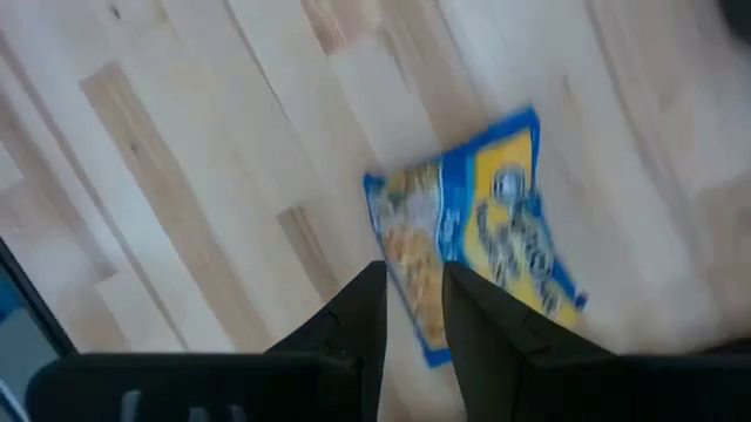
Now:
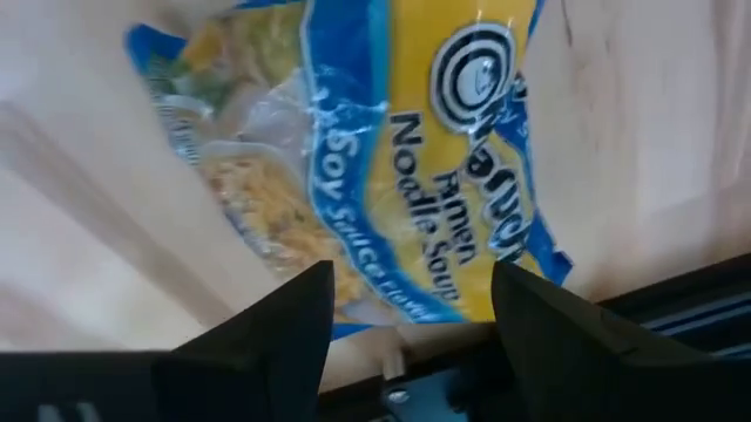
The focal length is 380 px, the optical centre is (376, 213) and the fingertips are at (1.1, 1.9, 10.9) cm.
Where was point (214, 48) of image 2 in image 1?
[399, 182]
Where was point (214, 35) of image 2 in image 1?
[400, 178]
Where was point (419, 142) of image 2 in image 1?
[487, 213]
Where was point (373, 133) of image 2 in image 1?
[467, 210]
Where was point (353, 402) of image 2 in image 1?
out of view
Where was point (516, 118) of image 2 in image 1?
[535, 204]
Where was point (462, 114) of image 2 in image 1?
[505, 199]
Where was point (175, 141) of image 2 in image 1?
[373, 221]
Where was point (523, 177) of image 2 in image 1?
[544, 235]
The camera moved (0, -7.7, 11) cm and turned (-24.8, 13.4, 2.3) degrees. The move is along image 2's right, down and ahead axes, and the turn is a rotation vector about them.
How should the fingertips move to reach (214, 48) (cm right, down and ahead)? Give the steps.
Match in image 1: (399, 182)
Lens distortion: small
Corrected for the turn = (399, 182) rotated by (24.8, -13.4, -2.3) degrees = (299, -4)
Parallax in x = 299 − 214 = 85 px
Pixels from centre = 299 − 376 = -77 px
Depth = (focal length × move right − pixels from centre × move ahead) / parallax = (380 × 0 − (-77) × 11) / 85 = (0 − (-847)) / 85 = 847 / 85 = 10.0 cm
Right of the camera = (x − centre x) × depth / focal length = (214 − 376) × 10.0 / 380 = -4.3 cm
Down from the camera = (y − centre y) × depth / focal length = (48 − 213) × 10.0 / 380 = -4.3 cm
From the fingertips = (right, down, depth) − fingertips = (-4.3, -4.3, 10.0) − (1.1, 1.9, 10.9) = (-5.4, -6.2, -0.9) cm
Would closing now pinch that exact spot? no
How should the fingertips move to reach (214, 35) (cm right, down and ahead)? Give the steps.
Match in image 1: (400, 178)
Lens distortion: small
Corrected for the turn = (400, 178) rotated by (24.8, -13.4, -2.3) degrees = (300, -9)
Parallax in x = 300 − 214 = 86 px
Pixels from centre = 300 − 376 = -76 px
Depth = (focal length × move right − pixels from centre × move ahead) / parallax = (380 × 0 − (-76) × 11) / 86 = (0 − (-836)) / 86 = 836 / 86 = 9.7 cm
Right of the camera = (x − centre x) × depth / focal length = (214 − 376) × 9.7 / 380 = -4.1 cm
Down from the camera = (y − centre y) × depth / focal length = (35 − 213) × 9.7 / 380 = -4.5 cm
From the fingertips = (right, down, depth) − fingertips = (-4.1, -4.5, 9.7) − (1.1, 1.9, 10.9) = (-5.2, -6.4, -1.2) cm
Would closing now pinch that exact spot? no
